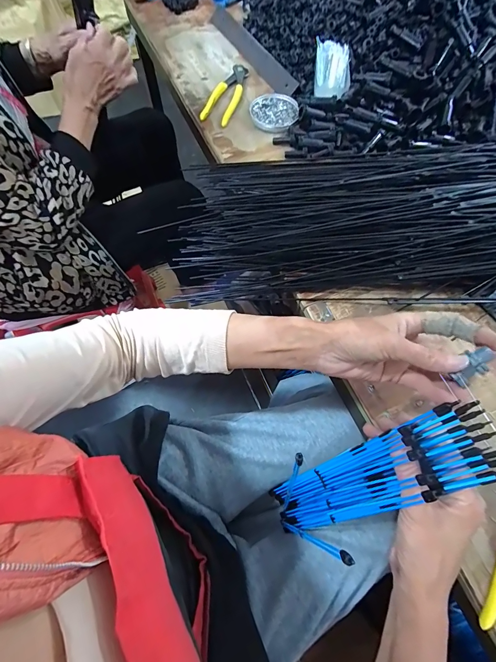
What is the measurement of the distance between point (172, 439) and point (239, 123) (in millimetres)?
553

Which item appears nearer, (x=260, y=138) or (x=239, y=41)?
(x=260, y=138)

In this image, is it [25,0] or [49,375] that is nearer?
[49,375]

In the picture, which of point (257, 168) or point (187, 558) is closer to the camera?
point (187, 558)

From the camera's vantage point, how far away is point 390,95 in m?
0.551

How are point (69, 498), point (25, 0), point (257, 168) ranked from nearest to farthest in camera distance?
point (69, 498) < point (257, 168) < point (25, 0)

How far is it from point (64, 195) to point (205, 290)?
11.47 inches

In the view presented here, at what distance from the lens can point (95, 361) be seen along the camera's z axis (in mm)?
313

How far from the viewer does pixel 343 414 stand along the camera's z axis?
0.428 m

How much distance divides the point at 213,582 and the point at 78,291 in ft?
1.833

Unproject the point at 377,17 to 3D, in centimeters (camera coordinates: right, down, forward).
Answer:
(23.5, -57.0, 57.8)

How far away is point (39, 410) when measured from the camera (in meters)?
0.269

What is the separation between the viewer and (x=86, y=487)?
0.724 feet

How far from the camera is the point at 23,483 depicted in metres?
0.194

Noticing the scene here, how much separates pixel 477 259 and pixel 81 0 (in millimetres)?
728

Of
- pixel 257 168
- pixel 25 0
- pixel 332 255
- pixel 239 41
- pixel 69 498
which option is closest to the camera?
pixel 69 498

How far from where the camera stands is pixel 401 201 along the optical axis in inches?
17.59

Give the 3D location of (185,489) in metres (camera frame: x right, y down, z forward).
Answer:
(-0.085, 0.213, 0.428)

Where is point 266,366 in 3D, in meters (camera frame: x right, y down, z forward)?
(0.020, 0.038, 0.337)

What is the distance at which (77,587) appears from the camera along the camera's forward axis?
20.0cm

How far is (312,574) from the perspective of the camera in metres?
0.376

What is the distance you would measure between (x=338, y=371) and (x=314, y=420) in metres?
0.143

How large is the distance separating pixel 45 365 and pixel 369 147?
1.885 ft
